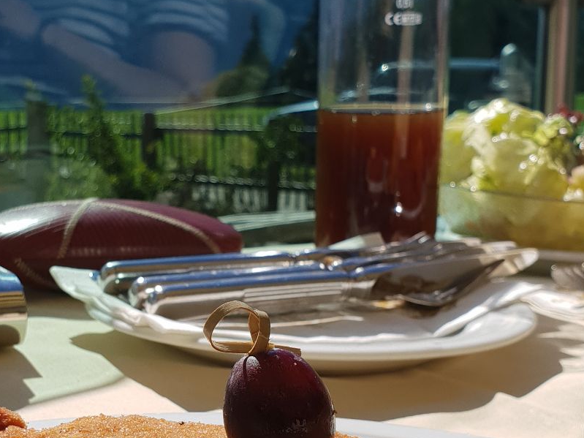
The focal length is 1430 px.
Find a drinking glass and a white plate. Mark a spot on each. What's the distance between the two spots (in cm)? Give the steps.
Drinking glass: at (381, 91), depth ≈ 83.0 cm
White plate: at (334, 335), depth ≈ 64.2 cm
Offset in the image plane ≈ 14.4 cm
Depth offset = 83.0 − 64.2 = 18.8 cm
Straight-line distance = √(offset in the image plane² + depth offset²) = √(14.4² + 18.8²) = 23.7 cm
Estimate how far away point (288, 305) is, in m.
0.654
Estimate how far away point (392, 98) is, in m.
0.827
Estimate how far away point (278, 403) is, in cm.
41.3
